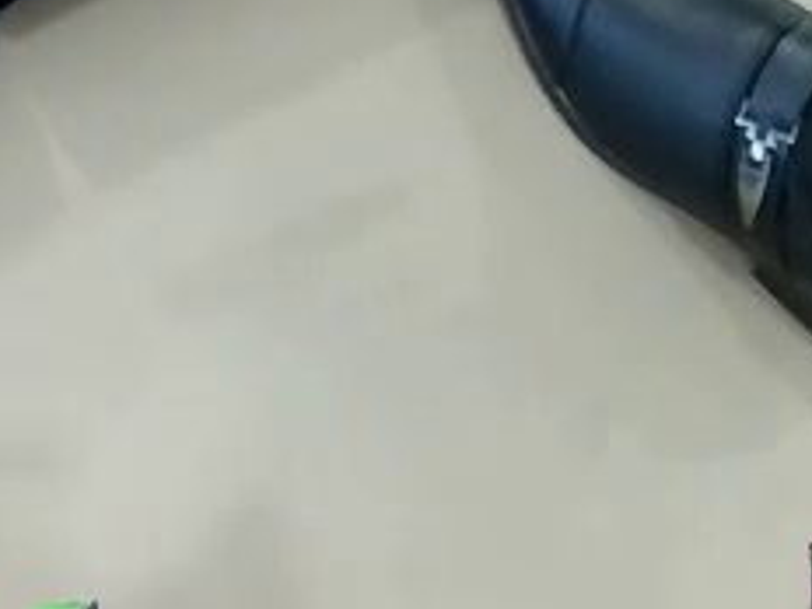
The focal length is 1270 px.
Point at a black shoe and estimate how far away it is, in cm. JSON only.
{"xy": [726, 99], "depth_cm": 46.7}
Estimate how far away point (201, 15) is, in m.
0.481
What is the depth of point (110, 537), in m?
0.438
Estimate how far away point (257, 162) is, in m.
0.478
